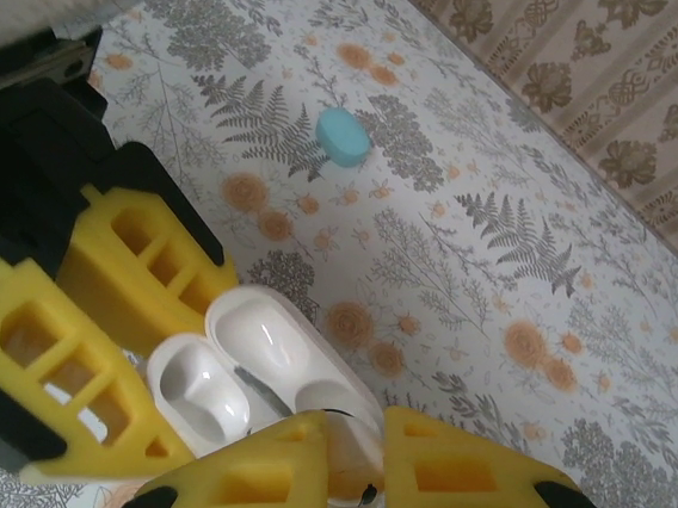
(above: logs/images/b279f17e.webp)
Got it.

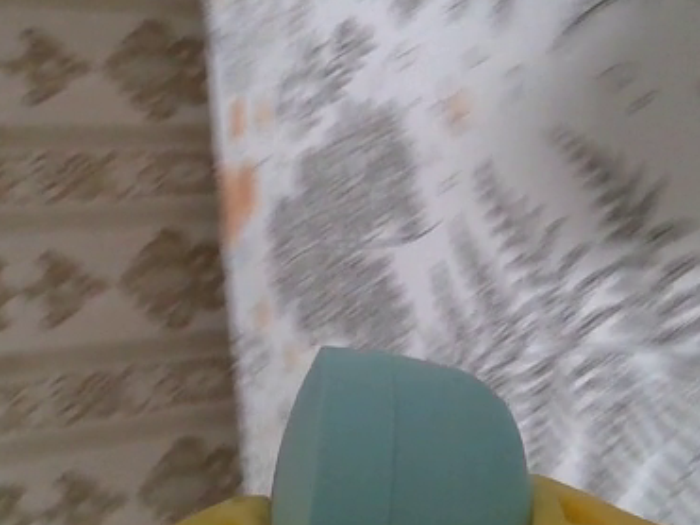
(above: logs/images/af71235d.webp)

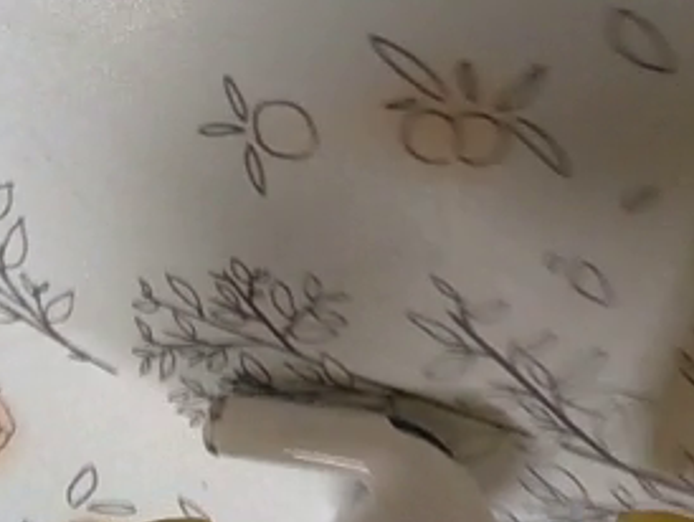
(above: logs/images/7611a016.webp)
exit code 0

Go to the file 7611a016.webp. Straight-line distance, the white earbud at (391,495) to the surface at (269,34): 0.050 metres.
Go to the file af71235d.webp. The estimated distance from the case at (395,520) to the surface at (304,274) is 0.253 metres.
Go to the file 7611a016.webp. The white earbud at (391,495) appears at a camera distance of 0.104 metres.
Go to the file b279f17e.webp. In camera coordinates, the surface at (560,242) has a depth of 0.506 metres.
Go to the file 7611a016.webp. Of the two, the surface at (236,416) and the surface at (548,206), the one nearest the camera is the surface at (548,206).
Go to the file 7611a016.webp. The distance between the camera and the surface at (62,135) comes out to 0.090 metres.
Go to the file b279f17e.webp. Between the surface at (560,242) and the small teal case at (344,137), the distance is 0.265 metres.
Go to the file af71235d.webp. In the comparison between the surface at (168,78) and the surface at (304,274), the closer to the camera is the surface at (304,274).
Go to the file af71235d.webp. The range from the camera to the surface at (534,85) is 0.169 metres.
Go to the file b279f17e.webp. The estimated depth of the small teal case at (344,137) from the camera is 0.444 metres.
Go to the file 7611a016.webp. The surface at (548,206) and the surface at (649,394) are 0.024 metres apart.
